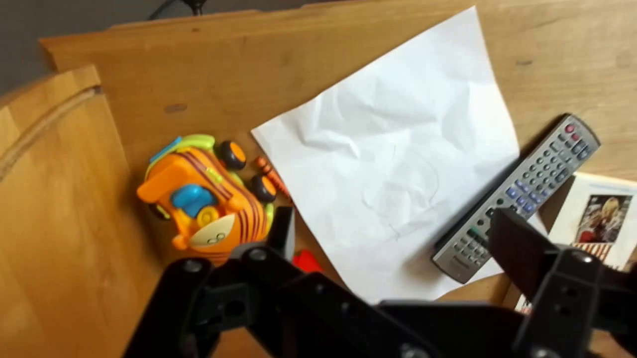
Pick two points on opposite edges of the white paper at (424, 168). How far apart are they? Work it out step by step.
Actual size ≈ 21.7 cm
Endpoints: (313, 232), (510, 119)
Size in pixels = √((510 − 313)² + (232 − 119)²) = 227 px
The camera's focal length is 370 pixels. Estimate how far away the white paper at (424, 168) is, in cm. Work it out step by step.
Distance = focal length × actual size ÷ size in pixels = 370 × 21.7 ÷ 227 = 35.4 cm
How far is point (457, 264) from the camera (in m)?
0.378
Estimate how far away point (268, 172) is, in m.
0.342
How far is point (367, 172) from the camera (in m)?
0.350
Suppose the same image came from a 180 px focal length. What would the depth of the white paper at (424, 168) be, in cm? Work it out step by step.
Distance = focal length × actual size ÷ size in pixels = 180 × 21.7 ÷ 227 = 17.2 cm
